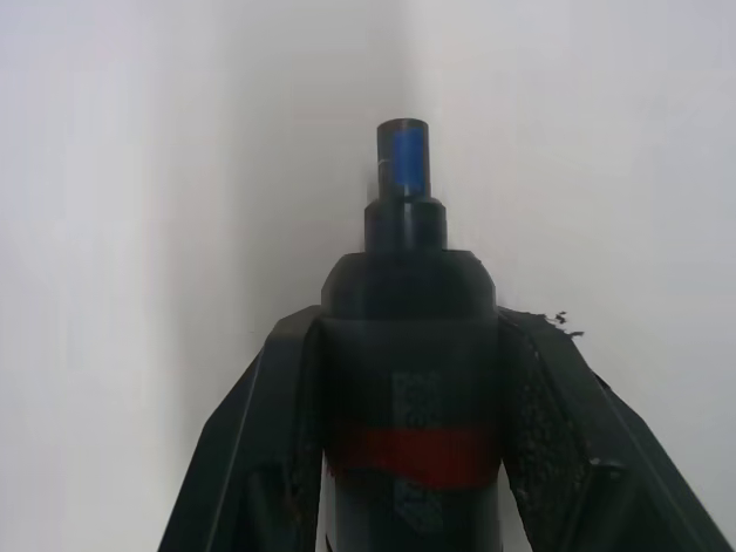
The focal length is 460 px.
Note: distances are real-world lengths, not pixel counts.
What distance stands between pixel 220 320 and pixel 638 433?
97 millimetres

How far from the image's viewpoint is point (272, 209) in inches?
4.83

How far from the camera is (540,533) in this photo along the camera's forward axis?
0.224 ft

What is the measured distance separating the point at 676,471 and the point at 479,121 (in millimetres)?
87

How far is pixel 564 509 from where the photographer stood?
0.06 m

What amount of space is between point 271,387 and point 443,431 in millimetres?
29

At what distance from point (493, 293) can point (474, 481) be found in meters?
0.03

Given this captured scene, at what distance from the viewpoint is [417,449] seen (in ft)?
0.25

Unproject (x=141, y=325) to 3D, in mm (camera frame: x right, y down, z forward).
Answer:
(-62, 14, 126)

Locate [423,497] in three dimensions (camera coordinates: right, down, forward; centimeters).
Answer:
(0.9, 3.7, 7.6)

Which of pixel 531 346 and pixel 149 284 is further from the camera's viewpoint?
pixel 149 284

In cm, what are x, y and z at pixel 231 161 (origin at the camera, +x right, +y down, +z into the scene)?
(-3.7, -3.1, 12.6)

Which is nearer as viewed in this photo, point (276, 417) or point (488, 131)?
point (276, 417)

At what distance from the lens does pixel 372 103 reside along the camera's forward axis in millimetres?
122

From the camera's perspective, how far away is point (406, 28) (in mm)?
123

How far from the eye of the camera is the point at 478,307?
8.2cm

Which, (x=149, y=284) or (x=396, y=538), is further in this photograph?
(x=149, y=284)

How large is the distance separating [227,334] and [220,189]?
0.129 ft

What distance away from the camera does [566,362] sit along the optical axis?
0.231 ft

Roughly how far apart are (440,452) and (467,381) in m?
0.01

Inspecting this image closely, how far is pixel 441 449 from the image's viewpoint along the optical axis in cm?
7.6
